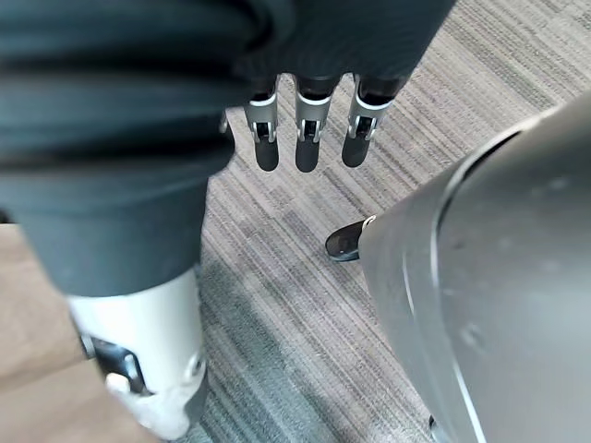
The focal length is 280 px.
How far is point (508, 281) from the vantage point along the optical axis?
0.080 metres

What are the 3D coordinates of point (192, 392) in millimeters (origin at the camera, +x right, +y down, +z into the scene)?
(-28, 47, 81)

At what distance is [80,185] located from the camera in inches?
1.88

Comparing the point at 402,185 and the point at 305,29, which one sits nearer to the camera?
the point at 305,29

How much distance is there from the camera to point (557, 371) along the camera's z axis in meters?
0.074

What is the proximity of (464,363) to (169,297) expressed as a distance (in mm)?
97

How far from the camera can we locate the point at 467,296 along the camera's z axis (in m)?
0.092

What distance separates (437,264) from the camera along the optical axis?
104 mm

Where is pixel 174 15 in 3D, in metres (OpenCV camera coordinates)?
(-0.019, -0.036, 0.045)

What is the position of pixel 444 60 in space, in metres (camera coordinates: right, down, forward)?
(0.321, -0.351, 0.565)

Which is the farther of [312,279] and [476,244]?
[312,279]

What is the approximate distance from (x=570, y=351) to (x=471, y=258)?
3.3cm

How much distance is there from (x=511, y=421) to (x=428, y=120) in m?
0.595

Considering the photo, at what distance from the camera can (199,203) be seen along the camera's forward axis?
0.217 feet

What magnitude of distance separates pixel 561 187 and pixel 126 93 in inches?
4.05

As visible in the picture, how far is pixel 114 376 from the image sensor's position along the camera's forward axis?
6.7 centimetres

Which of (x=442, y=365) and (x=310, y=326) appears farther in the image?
(x=310, y=326)

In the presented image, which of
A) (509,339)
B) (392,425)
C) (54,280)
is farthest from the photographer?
(392,425)

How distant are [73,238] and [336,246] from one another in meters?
0.488

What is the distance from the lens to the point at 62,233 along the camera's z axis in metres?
0.053

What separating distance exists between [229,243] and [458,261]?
50.7 centimetres

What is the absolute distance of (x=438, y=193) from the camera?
0.112m

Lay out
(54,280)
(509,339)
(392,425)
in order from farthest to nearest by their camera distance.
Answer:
(392,425) → (509,339) → (54,280)
